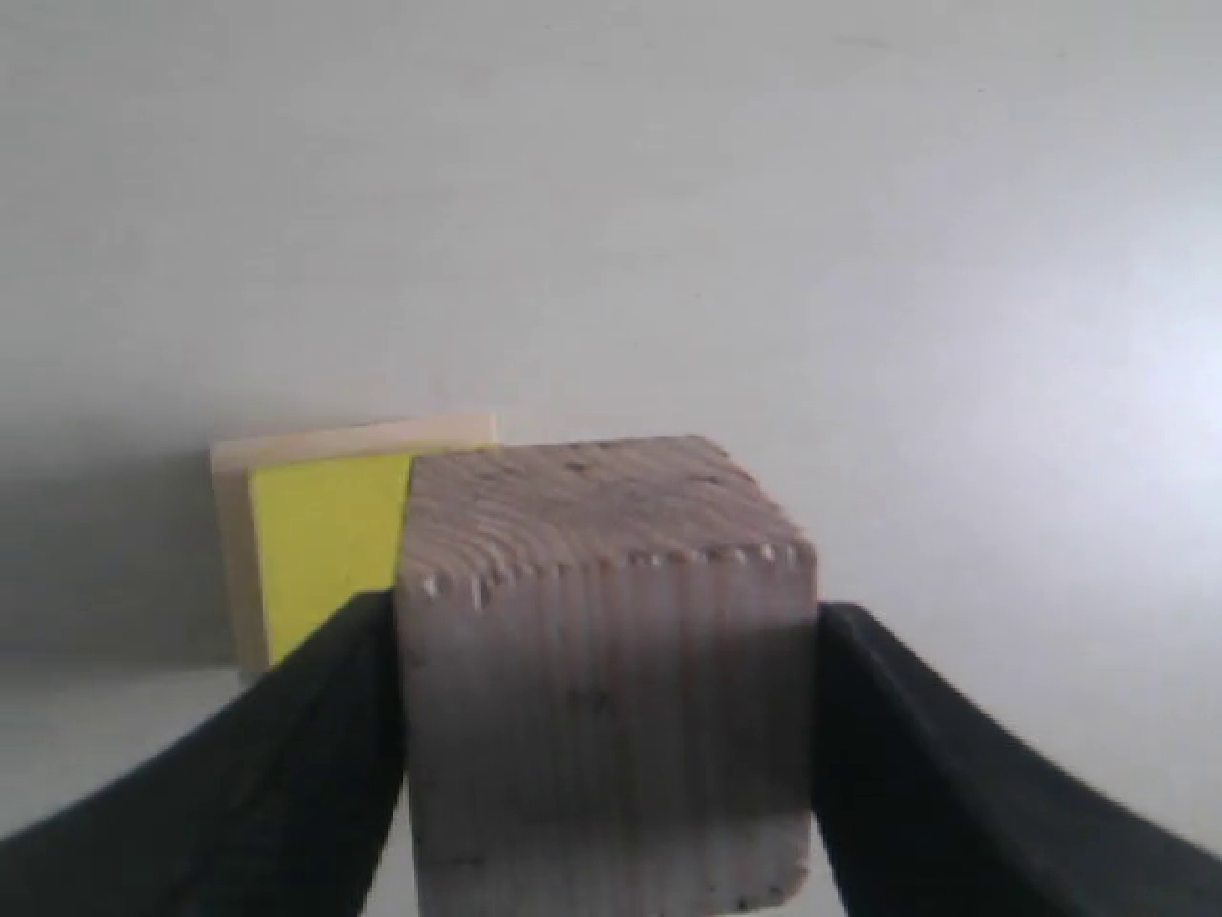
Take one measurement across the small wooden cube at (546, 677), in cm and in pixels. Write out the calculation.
True size ≈ 4.6 cm
Edge pixels: (403, 677), (812, 677)
Apparent size = 812 - 403 = 409 px
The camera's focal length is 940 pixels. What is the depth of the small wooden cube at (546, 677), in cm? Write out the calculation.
Distance = focal length × true size / apparent size = 940 × 4.6 / 409 = 10.6 cm
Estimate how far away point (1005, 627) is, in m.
0.448
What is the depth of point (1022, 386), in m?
0.457
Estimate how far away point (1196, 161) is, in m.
0.503
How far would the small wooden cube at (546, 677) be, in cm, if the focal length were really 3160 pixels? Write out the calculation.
Distance = focal length × true size / apparent size = 3160 × 4.6 / 409 = 35.5 cm
